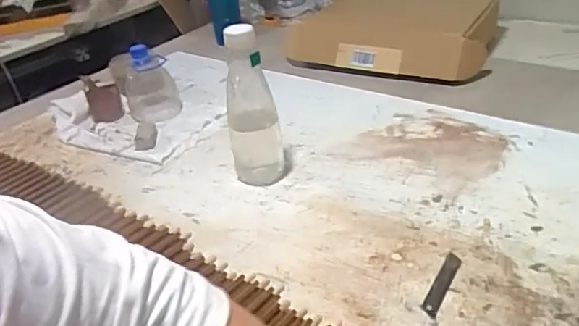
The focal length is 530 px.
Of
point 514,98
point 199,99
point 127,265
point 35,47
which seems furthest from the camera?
point 35,47

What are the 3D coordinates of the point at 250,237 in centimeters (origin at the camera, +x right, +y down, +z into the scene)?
(-5.2, 9.9, 69.5)

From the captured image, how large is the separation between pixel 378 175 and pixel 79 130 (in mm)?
587

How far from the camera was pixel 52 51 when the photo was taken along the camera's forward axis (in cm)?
201.5

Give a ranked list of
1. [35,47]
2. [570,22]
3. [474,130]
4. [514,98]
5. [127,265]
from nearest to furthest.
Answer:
[127,265]
[474,130]
[514,98]
[570,22]
[35,47]

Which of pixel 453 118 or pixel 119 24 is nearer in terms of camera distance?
pixel 453 118

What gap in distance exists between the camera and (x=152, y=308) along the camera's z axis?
0.925 feet

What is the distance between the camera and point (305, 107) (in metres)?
0.987

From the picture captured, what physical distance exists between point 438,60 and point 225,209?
0.555 metres

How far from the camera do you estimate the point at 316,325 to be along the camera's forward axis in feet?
1.638

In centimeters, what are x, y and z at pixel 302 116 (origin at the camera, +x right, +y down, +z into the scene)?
(2.4, -8.4, 95.2)

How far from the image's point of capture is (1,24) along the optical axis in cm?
192.8

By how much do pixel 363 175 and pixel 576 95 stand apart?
0.458 meters

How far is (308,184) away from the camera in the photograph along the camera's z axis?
782 millimetres

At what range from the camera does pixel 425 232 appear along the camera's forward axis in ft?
2.169

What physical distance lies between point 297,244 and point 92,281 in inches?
16.49

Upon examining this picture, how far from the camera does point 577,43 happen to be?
1.127 meters

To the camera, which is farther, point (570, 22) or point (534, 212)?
point (570, 22)

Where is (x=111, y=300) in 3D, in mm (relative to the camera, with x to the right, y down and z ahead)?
(-91, 70, 269)

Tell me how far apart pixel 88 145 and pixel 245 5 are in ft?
2.689

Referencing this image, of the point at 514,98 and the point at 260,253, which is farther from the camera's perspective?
the point at 514,98

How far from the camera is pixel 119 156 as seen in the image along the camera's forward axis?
93.1cm

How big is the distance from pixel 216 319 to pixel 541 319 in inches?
14.91
